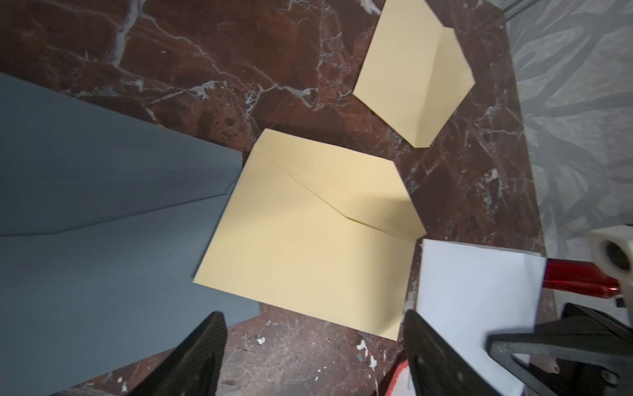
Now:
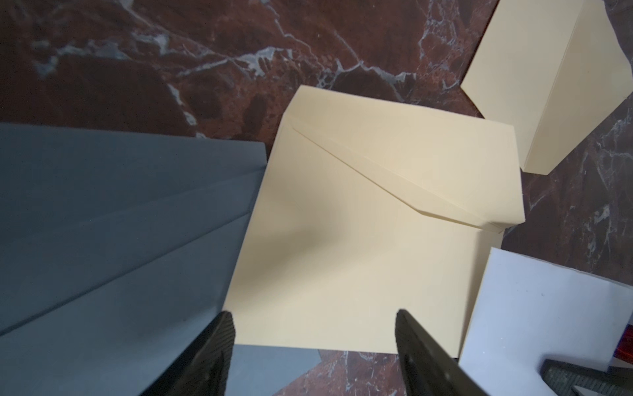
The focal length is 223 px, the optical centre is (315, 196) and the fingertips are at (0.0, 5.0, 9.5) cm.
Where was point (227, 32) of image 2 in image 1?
[181, 74]
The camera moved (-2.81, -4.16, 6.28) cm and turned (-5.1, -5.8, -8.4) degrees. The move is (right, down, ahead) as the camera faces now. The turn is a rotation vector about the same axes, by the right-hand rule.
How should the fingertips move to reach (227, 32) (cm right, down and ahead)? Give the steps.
Match in image 1: (181, 74)
Lens distortion: small
Without the rotation = (181, 74) rotated by (5.1, 5.8, 8.4) degrees = (224, 37)
Parallax in y = 37 - 32 = 5 px, too small to triangulate
Depth ≈ 10.5 cm
Right of the camera ≈ -4.2 cm
Down from the camera ≈ -7.3 cm
From the fingertips = (right, down, depth) - fingertips = (-4.2, -7.3, 10.5) - (0.0, 5.0, 9.5) = (-4.2, -12.3, 1.0) cm
Would closing now pinch that exact spot? no
